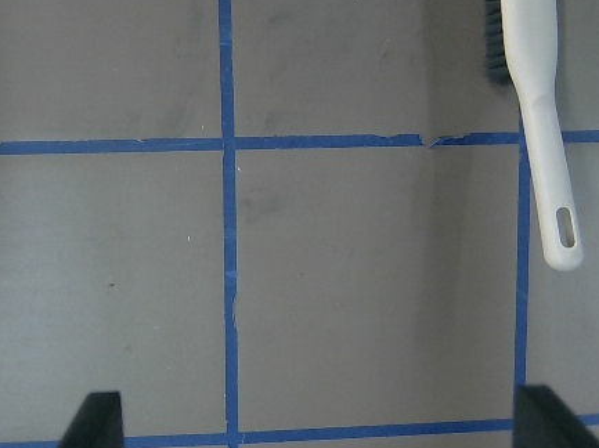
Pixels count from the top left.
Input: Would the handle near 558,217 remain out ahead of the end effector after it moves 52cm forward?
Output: no
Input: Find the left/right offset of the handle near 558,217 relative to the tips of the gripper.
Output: 19.3cm to the right
